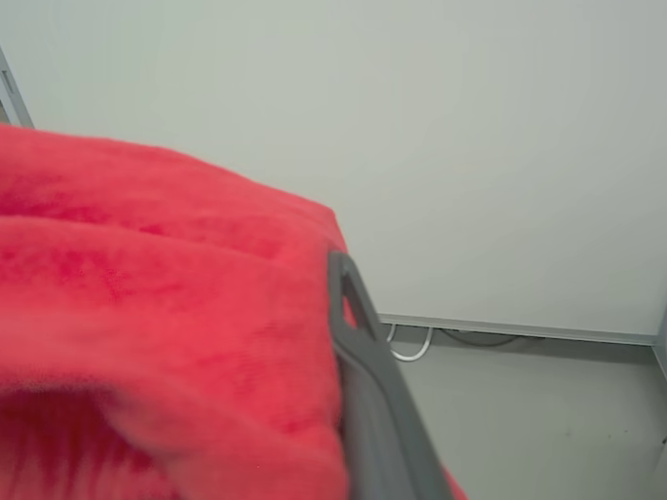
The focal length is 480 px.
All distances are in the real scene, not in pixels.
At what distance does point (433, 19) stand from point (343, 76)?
12.2cm

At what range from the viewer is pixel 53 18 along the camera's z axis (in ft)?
2.074

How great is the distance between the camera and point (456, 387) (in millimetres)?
749

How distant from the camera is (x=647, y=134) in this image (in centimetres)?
53.7

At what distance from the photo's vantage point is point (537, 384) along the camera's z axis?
73.5 cm

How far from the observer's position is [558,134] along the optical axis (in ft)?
1.841

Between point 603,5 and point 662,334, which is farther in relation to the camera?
point 662,334

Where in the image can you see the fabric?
(44, 284)

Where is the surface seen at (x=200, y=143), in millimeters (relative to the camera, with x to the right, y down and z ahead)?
(-195, -155, 688)

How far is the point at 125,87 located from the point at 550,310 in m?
0.698

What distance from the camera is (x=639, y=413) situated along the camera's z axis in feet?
2.215

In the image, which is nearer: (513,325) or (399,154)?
(399,154)

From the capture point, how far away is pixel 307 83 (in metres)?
0.598

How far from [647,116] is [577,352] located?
0.405 m

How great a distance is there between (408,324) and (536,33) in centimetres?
46.5

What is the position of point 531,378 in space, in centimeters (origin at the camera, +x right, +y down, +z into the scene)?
(30.8, 20.1, 74.5)

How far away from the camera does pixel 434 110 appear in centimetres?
58.1

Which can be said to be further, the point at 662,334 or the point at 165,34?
the point at 662,334
